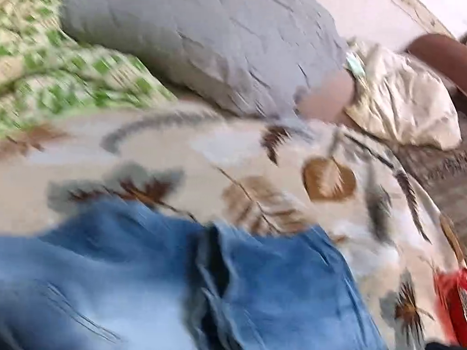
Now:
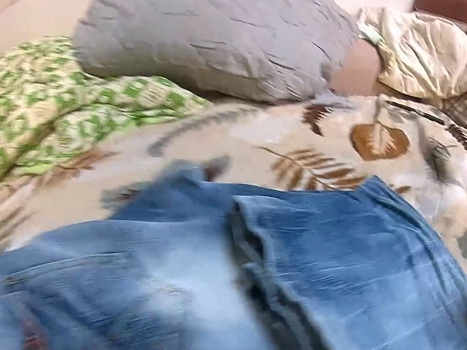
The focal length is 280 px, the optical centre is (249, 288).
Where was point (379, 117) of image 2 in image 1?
[334, 152]
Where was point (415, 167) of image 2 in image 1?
[356, 216]
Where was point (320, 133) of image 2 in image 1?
[275, 161]
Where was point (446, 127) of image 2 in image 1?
[395, 173]
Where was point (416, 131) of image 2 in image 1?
[366, 175]
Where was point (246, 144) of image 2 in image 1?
[203, 159]
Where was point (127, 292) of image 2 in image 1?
[81, 332]
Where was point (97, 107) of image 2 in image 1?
[63, 75]
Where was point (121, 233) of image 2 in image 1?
[74, 261]
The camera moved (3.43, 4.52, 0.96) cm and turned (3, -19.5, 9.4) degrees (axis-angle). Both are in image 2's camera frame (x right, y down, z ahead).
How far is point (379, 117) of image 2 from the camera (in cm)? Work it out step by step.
In image 1: (334, 152)
Lens distortion: too large to triangulate
Depth ≈ 42.3 cm
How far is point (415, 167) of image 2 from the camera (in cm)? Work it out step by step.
In image 1: (356, 216)
Lens distortion: too large to triangulate
Depth ≈ 32.7 cm
